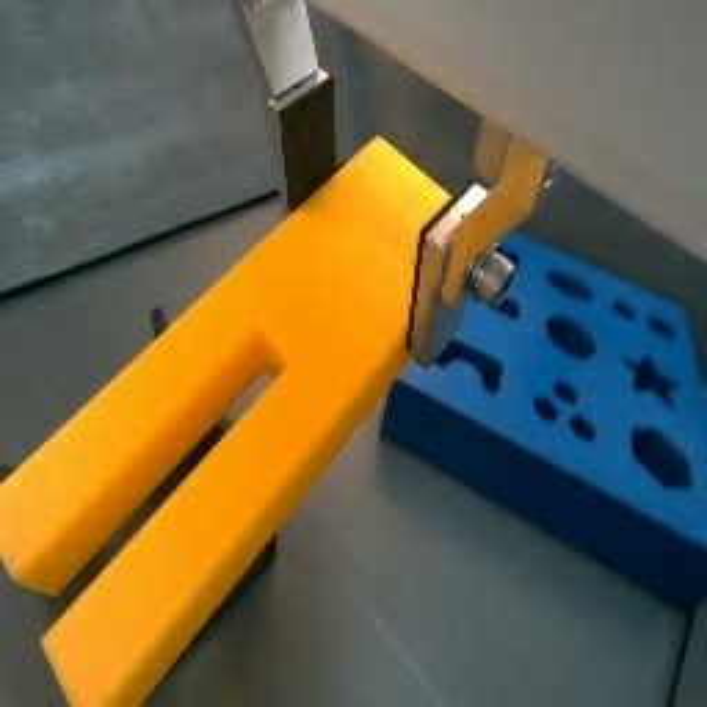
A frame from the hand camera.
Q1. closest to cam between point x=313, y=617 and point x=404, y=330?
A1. point x=404, y=330

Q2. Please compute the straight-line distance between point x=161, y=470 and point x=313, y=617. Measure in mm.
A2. 168

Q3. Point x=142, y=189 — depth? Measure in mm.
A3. 431

